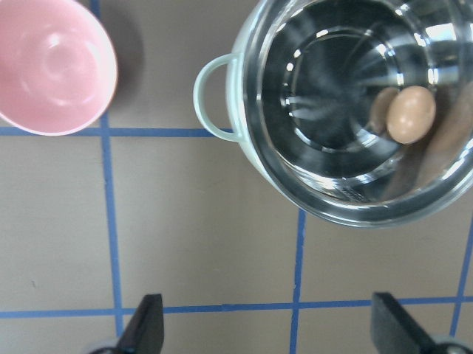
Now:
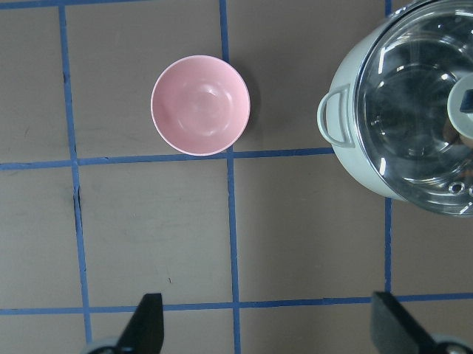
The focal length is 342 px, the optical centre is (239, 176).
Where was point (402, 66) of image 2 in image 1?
[324, 30]
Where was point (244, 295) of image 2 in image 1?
[128, 301]
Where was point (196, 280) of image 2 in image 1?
[68, 284]
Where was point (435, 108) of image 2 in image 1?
[363, 89]
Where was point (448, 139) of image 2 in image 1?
[375, 130]
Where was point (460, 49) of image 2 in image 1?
[398, 10]
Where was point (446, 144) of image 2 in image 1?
[372, 136]
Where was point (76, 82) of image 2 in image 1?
out of view
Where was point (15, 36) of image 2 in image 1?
out of view
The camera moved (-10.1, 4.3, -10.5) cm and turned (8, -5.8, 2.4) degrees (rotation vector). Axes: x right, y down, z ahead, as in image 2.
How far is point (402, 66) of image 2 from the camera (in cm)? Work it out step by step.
Same point in image 1: (324, 30)
Lens distortion: small
Without the rotation = (324, 30) rotated by (-8, 5.8, -2.4) degrees = (352, 76)
Parallax in x = 352 − 402 = -50 px
Pixels from centre = 352 − 239 = 113 px
Depth = (focal length × move right − pixels from centre × move ahead) ÷ parallax = (342 × (-10.1) − 113 × (-10.5)) ÷ (-50) = (-3454.2 − (-1186.5)) ÷ (-50) = -2267.7 ÷ (-50) = 45.4 cm
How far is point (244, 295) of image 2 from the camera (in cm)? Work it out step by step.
Same point in image 1: (128, 301)
Lens distortion: small
Without the rotation = (128, 301) rotated by (-8, 5.8, -2.4) degrees = (166, 358)
Parallax in x = 166 − 244 = -78 px
Pixels from centre = 166 − 239 = -73 px
Depth = (focal length × move right − pixels from centre × move ahead) ÷ parallax = (342 × (-10.1) − (-73) × (-10.5)) ÷ (-78) = (-3454.2 − 766.5) ÷ (-78) = -4220.7 ÷ (-78) = 54.1 cm
